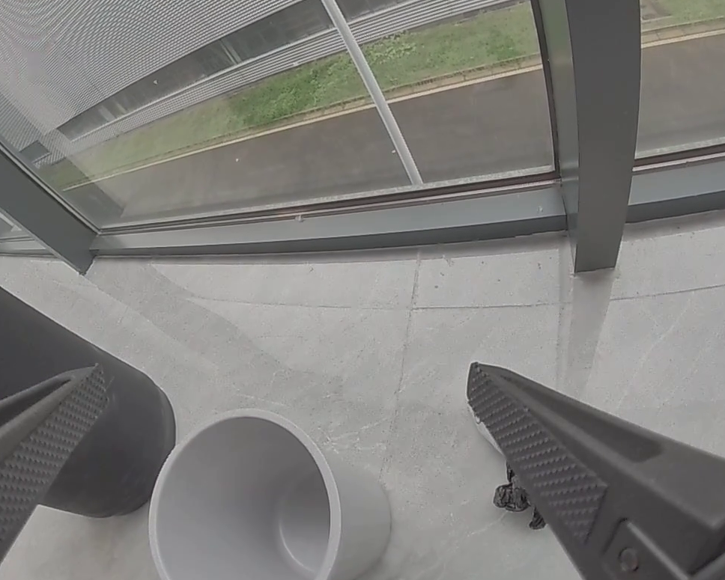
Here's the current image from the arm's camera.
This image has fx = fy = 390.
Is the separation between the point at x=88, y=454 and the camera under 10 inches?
no

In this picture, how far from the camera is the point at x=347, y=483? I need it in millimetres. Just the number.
394

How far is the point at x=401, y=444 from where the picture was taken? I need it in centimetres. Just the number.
57.7

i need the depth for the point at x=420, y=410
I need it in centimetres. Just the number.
59.1

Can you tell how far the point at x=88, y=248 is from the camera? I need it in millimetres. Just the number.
1157

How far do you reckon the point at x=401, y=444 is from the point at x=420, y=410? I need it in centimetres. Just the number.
5.6

